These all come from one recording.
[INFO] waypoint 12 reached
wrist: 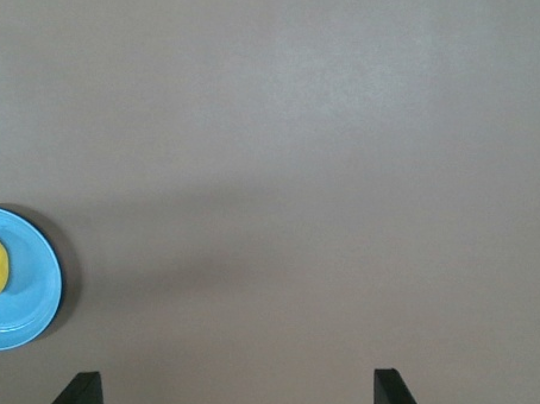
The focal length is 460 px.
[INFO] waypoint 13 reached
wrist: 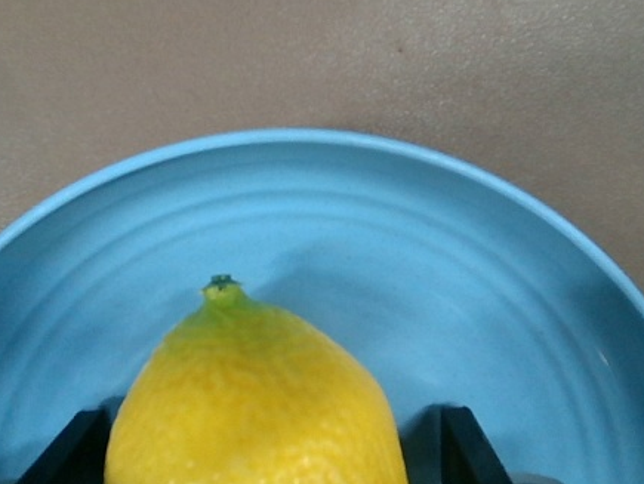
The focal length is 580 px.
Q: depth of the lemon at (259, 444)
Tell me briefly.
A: Its depth is about 10.0 cm.
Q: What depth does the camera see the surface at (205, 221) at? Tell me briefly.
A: 13.2 cm.
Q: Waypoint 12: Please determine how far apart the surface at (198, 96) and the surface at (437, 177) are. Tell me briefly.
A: Approximately 32.7 cm.
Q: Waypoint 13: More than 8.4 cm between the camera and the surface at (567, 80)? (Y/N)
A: Y
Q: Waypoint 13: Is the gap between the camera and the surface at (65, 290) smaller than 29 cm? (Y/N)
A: Y
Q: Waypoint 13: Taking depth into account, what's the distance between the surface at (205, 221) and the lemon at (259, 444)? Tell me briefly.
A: 5.3 cm
